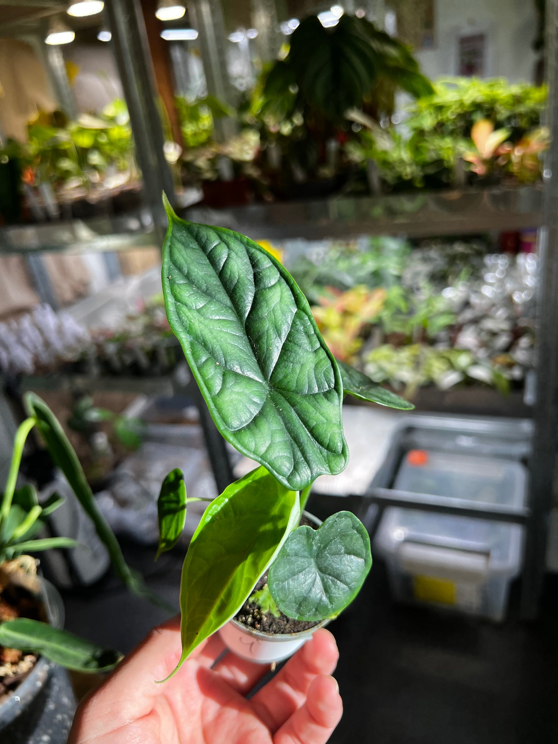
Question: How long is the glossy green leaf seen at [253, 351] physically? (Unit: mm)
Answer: Approximately 153 millimeters

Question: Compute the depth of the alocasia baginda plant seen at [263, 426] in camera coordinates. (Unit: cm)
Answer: Approximately 33.8 centimeters

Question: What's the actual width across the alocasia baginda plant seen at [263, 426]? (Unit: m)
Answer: Approximately 0.126 meters

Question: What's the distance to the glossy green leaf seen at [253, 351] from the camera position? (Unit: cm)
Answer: Approximately 35.7 centimeters

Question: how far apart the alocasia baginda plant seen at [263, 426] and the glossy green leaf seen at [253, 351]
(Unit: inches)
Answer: Approximately 1.6 inches

